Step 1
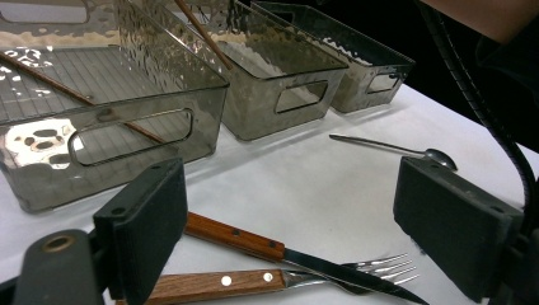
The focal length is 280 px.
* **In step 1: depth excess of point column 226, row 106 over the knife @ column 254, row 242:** 9.8 centimetres
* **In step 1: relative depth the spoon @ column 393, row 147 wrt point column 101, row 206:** 17.1 centimetres
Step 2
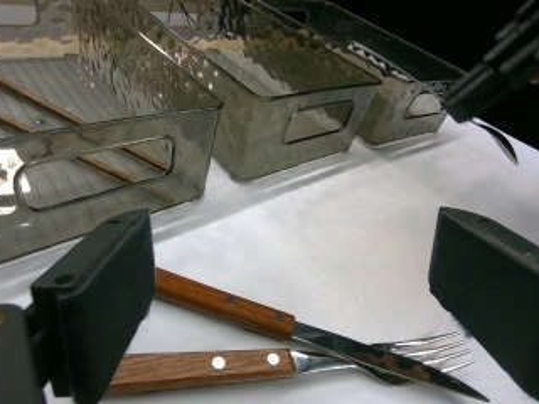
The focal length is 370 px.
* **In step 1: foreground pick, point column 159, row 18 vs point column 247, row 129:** Point column 247, row 129
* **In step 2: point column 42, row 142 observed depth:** 16.4 centimetres
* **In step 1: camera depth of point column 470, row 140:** 45.2 centimetres
